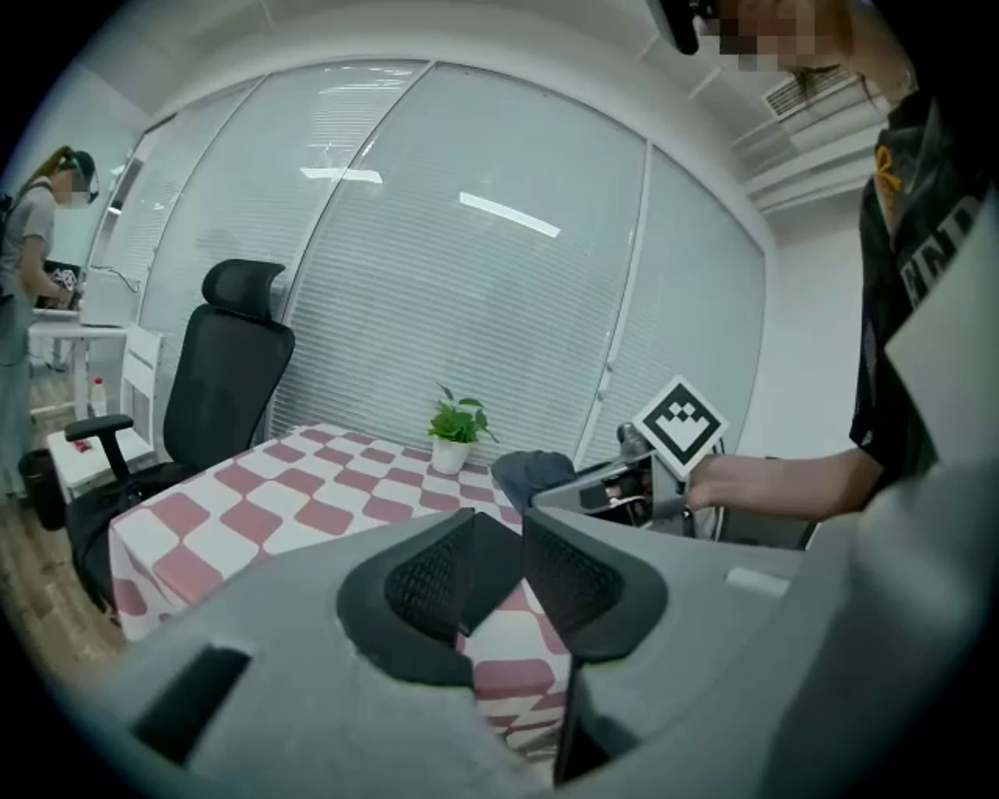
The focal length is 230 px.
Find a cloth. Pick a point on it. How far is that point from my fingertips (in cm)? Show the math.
Where the fingertips would meet: pixel (516, 505), depth ≈ 11.0 cm
Cloth: pixel (528, 467), depth ≈ 24.4 cm
Forward = object depth - fingertip depth = 24.4 - 11.0 = 13.4 cm
Right of the fingertips ≈ 2.2 cm
Down from the fingertips ≈ 2.1 cm
Straight-line distance = sqrt(forward^2 + right^2 + down^2) = sqrt(13.4^2 + 2.2^2 + 2.1^2) = 13.7 cm
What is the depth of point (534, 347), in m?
0.742
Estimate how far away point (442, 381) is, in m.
0.709
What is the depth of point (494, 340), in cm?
71.8
